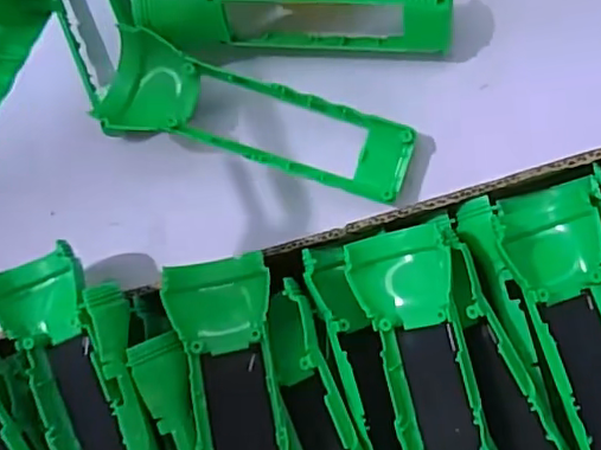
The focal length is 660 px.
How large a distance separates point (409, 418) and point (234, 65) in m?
0.20

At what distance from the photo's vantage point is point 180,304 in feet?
1.10

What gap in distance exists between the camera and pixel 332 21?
1.166ft

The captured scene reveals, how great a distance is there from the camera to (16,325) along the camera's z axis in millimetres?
361

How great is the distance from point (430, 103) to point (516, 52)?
0.05 m

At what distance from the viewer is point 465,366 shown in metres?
0.30

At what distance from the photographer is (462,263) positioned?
309 millimetres

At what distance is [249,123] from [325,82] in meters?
0.05

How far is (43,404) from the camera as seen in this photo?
35.8cm

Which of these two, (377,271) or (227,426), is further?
(227,426)

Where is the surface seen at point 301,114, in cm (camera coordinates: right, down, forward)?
(0.1, -6.2, 36.3)

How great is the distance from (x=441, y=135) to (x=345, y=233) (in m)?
0.07

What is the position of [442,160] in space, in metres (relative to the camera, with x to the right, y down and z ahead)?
(0.077, -0.035, 0.346)

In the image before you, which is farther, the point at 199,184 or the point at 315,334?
the point at 199,184

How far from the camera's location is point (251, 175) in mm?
373

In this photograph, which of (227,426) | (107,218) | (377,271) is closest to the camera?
(377,271)

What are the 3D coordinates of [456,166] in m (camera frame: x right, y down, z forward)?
(0.084, -0.032, 0.344)

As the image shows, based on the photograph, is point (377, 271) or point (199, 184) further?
point (199, 184)

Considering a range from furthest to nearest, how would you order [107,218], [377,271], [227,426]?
1. [107,218]
2. [227,426]
3. [377,271]

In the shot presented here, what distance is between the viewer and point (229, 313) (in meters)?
0.34

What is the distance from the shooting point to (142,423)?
340 mm

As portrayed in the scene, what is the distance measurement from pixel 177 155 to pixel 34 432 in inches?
6.36

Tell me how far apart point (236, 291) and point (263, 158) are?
0.228ft
